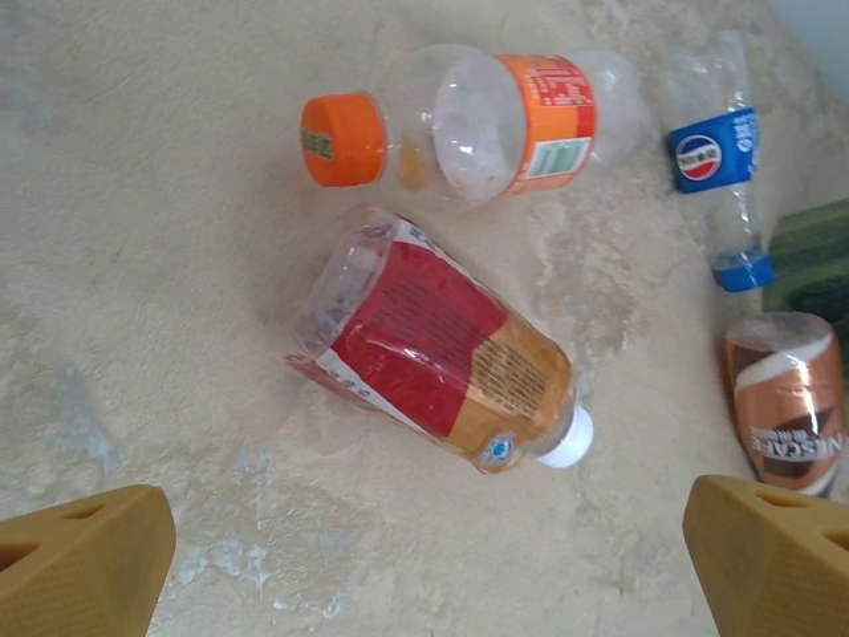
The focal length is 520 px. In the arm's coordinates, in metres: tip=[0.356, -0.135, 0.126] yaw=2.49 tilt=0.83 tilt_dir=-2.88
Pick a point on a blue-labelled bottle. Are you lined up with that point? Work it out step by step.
Blue-labelled bottle: pixel (711, 118)
Going straight down, the gripper lands at: (252, 453)
Error right in the picture ≈ 0.243 m
Error up in the picture ≈ 0.186 m
Picture right, in the arm's axes = (cos(yaw), sin(yaw)) = (cos(2.49), sin(2.49)) = (-0.795, 0.606)
Picture up, in the arm's axes = (-sin(yaw), cos(yaw)) = (-0.606, -0.795)
Move = error right × picture right + error up × picture up = 0.243 × (-0.795, 0.606) + 0.186 × (-0.606, -0.795) = (-0.306, -0.001) m
Goal = tip + move = (0.356, -0.135) + (-0.306, -0.001) = (0.050, -0.136) m
Length of the move = √((-0.306)² + (-0.001)²) = 0.306 m
Lined up (within 0.02 m)? 0.306 ≥ 0.02, so no
